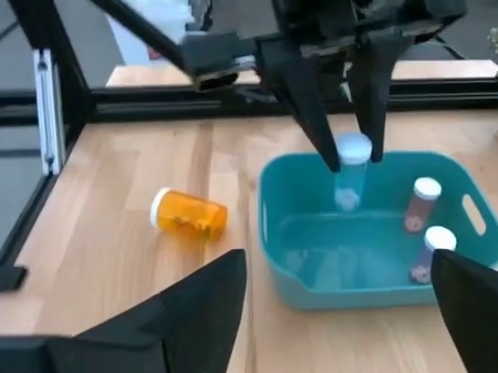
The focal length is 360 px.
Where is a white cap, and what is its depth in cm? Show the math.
Location: (354, 147)
Edges: (338, 148), (371, 148)
Apparent span = 371 - 338 = 33 px
True span ~ 2.2 cm
Depth = focal length * true span / apparent span = 360 * 2.2 / 33 = 24.0 cm
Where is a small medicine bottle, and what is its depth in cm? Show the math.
Location: (185, 215)
Edges: (152, 205), (224, 228)
Apparent span = sqrt((224 - 152)**2 + (228 - 205)**2) = 76 px
True span ~ 7.4 cm
Depth = focal length * true span / apparent span = 360 * 7.4 / 76 = 35.1 cm
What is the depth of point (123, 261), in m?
0.354
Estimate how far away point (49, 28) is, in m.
0.423
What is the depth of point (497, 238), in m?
0.301
